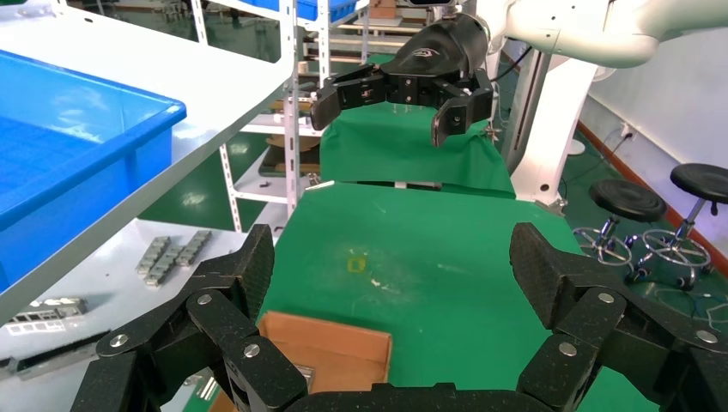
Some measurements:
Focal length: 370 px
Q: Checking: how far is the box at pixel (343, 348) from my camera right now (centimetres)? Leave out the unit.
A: 51.4
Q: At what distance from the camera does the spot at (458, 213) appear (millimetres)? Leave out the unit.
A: 843
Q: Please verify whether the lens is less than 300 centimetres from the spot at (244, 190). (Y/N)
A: Y
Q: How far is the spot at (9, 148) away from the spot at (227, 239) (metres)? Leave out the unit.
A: 0.555
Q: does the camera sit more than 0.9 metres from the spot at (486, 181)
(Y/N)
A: Y
